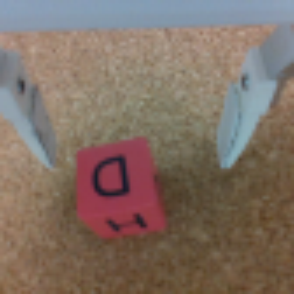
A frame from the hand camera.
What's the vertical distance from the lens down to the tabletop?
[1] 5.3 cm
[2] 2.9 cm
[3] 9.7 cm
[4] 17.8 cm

4

